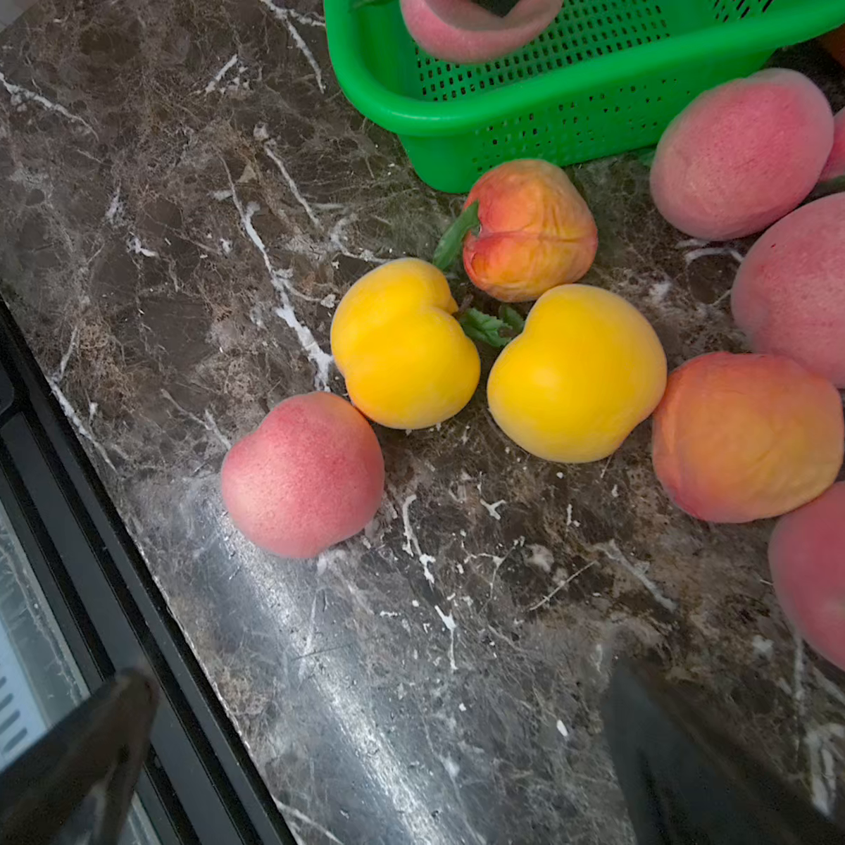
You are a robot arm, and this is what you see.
On the horizontal axis of the image, the gripper is positioned relative to the pink peach at [304, 477] on the right.
compared to the pink peach at [304, 477], the green basket at [581, 98] is more to the right in this shot.
Along the image's vertical axis, the pink peach at [304, 477] is displaced from the green basket at [581, 98] in this direction: down.
